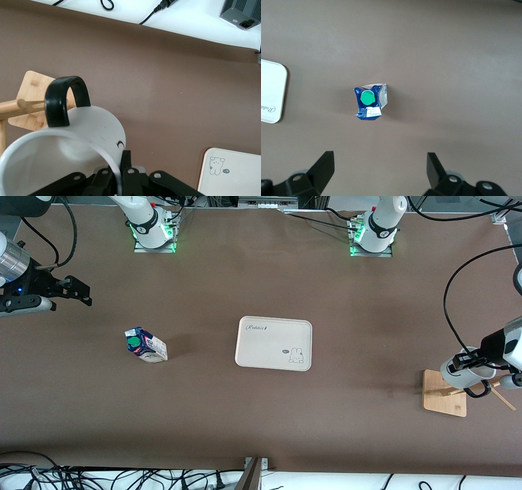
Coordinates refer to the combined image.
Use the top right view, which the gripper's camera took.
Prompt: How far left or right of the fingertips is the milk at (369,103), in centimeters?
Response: 4.0 cm to the left

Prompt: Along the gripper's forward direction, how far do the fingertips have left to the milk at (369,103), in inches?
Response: approximately 7.9 in

